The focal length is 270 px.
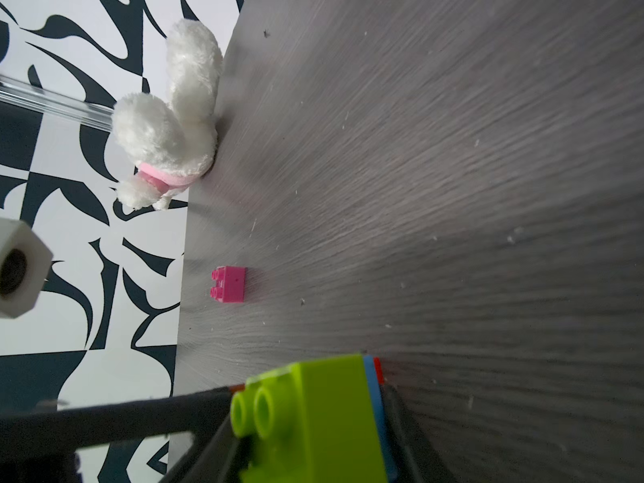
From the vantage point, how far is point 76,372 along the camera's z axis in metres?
0.530

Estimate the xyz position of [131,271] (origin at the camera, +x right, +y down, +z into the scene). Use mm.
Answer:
(-424, 62, 614)

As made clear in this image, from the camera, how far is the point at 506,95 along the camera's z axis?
80mm

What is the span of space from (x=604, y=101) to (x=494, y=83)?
3.0cm

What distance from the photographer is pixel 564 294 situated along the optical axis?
64 millimetres

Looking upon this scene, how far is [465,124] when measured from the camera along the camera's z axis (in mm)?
90

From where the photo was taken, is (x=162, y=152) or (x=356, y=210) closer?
(x=356, y=210)

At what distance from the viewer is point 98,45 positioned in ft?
1.661

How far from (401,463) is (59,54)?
776 millimetres

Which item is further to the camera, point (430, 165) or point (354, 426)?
point (430, 165)

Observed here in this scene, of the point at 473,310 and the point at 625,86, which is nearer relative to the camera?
the point at 625,86

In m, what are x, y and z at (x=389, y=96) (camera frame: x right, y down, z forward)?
(0.031, -0.062, 0.123)

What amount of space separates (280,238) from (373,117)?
0.107 m

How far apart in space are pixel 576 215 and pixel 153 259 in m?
0.736

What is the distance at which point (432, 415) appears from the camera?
8.9cm

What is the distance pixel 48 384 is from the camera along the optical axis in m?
0.506

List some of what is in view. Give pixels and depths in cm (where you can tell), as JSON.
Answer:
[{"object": "pink brick", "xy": [229, 284], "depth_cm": 25.6}, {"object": "lime-green brick", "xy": [320, 417]}]

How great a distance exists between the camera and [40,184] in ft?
1.853
